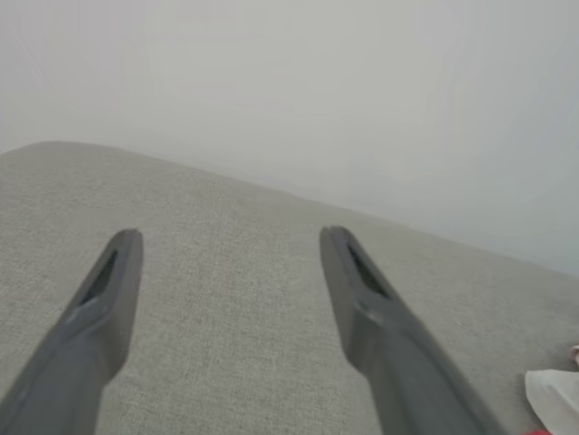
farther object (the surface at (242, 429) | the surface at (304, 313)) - The surface at (304, 313)
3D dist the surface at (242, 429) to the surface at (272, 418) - 1.8 centimeters
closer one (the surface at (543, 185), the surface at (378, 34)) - The surface at (378, 34)
